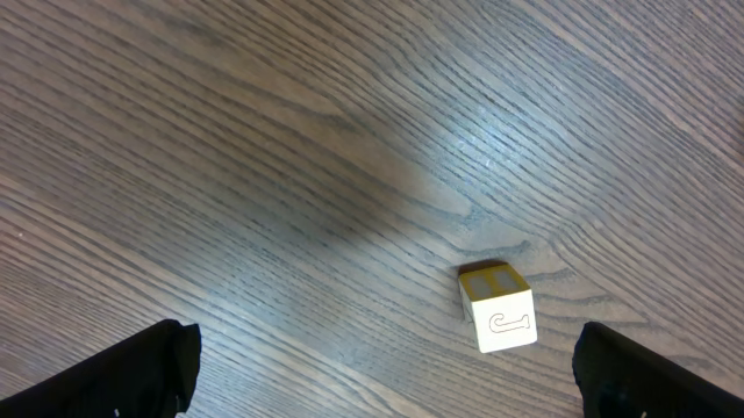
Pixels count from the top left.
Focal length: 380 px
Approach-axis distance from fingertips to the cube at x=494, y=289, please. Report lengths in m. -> about 0.080 meters
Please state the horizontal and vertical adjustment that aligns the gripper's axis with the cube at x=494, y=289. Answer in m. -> 0.061 meters right, then 0.046 meters down
